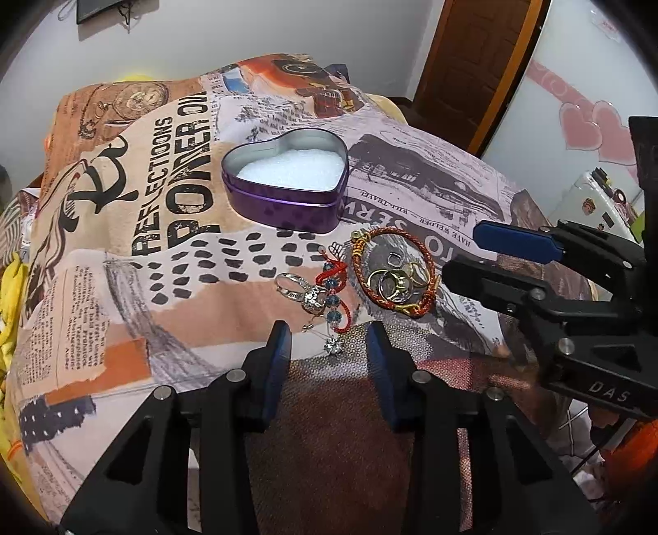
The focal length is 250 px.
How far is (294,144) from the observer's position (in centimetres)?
20.3

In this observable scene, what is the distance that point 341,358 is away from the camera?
12.4 centimetres

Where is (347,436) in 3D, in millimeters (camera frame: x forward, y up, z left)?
(94, -76, -8)

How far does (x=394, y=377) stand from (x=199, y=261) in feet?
0.404

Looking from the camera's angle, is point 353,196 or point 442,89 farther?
point 442,89

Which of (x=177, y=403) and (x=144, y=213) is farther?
(x=144, y=213)

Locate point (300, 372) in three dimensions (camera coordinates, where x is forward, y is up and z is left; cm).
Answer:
(11.2, -5.1, 1.4)

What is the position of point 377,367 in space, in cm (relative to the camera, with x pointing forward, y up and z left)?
(9.6, -4.2, -1.9)

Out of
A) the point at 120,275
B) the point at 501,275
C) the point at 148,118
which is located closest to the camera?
the point at 501,275

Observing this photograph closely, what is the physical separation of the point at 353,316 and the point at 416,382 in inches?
2.76

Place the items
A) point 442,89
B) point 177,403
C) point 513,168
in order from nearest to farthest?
point 177,403, point 513,168, point 442,89

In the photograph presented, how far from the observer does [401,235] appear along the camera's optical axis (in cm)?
17.6

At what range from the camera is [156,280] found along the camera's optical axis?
126 mm

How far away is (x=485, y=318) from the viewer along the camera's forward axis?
14.1 centimetres

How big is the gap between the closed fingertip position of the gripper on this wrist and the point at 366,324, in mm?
22

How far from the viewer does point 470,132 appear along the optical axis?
1.474 metres

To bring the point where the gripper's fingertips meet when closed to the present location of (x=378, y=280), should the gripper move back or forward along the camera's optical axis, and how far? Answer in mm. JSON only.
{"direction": "forward", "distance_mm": 24}

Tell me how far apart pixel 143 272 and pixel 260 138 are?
192 mm

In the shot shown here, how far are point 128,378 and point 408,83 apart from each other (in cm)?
243.3

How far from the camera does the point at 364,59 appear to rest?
1326mm

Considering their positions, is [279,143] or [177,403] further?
[279,143]

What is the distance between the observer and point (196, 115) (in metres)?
0.240

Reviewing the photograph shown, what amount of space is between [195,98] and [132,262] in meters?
0.271

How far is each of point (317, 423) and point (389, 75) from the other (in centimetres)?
218.9

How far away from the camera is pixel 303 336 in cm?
12.8

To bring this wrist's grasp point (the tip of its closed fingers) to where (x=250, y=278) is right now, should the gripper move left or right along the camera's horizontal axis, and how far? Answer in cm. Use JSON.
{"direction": "left", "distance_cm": 4.7}

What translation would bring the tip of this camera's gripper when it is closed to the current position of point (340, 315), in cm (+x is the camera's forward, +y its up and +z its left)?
(1.0, 0.7, -0.6)
